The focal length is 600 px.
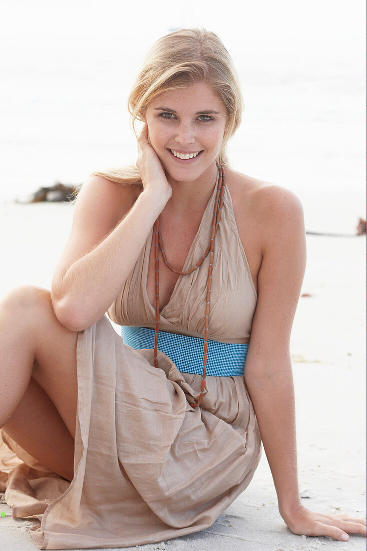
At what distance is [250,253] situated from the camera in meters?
2.18

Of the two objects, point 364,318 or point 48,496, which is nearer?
point 48,496

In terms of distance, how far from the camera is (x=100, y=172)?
7.44 ft

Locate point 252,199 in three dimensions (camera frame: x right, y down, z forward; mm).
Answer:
(255, -282, 2223)

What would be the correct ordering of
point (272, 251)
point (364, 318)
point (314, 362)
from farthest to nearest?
point (364, 318) → point (314, 362) → point (272, 251)

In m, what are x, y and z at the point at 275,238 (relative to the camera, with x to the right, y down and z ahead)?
(0.32, -0.13, 2.11)

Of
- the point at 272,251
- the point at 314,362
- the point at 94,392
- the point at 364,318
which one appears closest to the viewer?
the point at 94,392

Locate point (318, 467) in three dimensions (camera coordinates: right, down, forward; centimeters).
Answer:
(61, 87, 273)

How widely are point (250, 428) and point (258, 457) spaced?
102mm

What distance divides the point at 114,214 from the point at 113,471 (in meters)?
0.91

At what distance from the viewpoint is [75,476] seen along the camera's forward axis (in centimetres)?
175

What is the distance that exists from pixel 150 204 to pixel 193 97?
39 cm

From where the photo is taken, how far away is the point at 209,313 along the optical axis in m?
2.11

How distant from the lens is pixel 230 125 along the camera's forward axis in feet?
7.20

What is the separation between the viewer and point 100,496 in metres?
1.84

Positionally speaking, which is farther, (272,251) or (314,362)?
(314,362)

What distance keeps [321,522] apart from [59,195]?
9.13 metres

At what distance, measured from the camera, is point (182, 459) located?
6.30 ft

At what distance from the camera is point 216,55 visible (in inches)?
81.6

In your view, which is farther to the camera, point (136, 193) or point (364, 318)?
point (364, 318)

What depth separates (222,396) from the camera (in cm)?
213

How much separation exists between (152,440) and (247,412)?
434 mm

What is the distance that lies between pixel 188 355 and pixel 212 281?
0.28m
